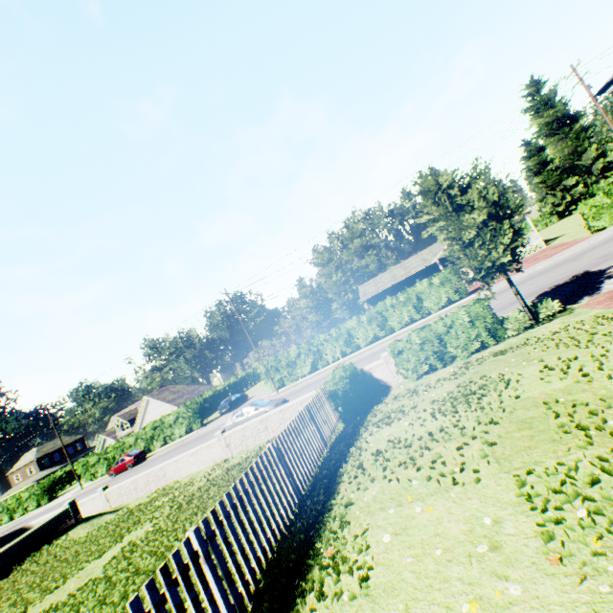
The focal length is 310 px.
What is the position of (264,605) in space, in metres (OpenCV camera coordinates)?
(-0.50, 3.59, 3.67)

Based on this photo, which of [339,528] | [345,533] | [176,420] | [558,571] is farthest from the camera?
[176,420]

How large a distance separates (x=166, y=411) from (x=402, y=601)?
55018 millimetres

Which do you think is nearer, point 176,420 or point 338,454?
point 338,454

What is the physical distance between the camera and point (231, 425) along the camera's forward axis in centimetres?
2006

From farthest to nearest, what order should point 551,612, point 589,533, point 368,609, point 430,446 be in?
point 430,446
point 368,609
point 589,533
point 551,612

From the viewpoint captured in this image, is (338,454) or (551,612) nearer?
(551,612)

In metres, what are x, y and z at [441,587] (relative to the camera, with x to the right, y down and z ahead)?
(1.25, 2.62, 2.86)

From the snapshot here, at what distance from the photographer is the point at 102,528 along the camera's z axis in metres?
15.2

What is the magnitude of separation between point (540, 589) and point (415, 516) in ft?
5.28

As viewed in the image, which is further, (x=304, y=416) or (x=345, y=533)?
(x=304, y=416)

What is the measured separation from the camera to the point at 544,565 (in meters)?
2.56

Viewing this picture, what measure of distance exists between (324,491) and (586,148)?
294ft

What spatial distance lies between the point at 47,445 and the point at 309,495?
89457 mm

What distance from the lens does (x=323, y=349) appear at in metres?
31.4

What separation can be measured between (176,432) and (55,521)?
21812 mm

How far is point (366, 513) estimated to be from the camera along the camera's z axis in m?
4.41

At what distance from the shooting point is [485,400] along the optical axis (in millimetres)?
6117

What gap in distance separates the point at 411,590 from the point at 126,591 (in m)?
6.10

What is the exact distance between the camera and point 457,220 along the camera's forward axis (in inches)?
454

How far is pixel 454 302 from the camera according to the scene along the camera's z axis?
28.9m

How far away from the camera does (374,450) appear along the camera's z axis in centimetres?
654

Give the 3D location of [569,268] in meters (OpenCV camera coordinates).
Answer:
(15.37, -2.21, 17.92)
